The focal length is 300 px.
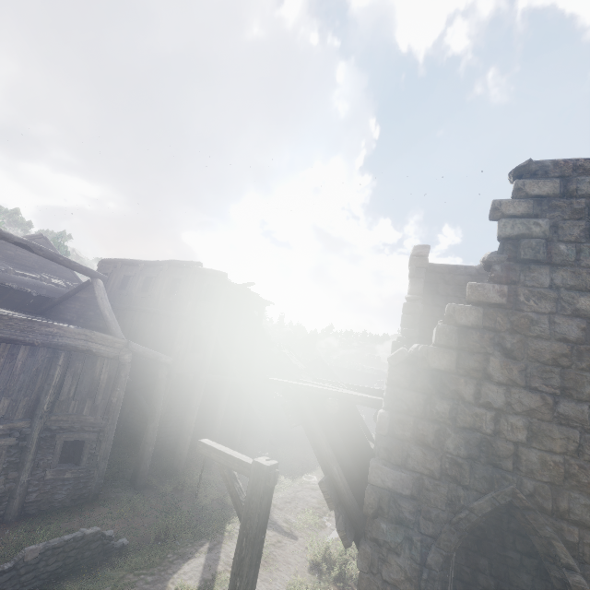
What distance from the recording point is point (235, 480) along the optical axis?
457cm

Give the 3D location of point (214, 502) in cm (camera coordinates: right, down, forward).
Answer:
(-363, 934, 1326)

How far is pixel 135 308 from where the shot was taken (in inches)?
655

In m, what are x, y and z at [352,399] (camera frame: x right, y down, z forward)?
(1.14, 2.06, 5.82)

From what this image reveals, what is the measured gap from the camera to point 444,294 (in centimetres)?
1053

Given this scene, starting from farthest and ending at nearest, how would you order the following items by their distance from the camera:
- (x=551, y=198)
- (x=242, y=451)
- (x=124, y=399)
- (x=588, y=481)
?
(x=242, y=451) > (x=124, y=399) > (x=551, y=198) > (x=588, y=481)

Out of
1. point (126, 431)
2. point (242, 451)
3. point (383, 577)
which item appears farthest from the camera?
point (242, 451)

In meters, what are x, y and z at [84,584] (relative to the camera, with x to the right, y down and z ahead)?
(-5.15, 7.09, 7.21)

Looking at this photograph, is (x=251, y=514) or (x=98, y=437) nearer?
(x=251, y=514)

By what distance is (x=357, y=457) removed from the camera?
7.25 metres

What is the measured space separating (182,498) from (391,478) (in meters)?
11.9

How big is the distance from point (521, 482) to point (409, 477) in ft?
5.06

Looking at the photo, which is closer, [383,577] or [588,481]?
[588,481]

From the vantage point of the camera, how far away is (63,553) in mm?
7484

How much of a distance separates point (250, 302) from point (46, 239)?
759 inches

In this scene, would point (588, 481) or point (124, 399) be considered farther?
point (124, 399)

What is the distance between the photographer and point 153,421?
13086 mm

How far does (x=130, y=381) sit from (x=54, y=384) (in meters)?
5.95

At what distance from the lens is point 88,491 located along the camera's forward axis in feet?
35.8

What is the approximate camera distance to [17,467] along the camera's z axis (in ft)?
29.9

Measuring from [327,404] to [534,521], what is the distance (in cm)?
333

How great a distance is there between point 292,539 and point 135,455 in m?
9.30

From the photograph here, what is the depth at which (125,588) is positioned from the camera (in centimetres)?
737
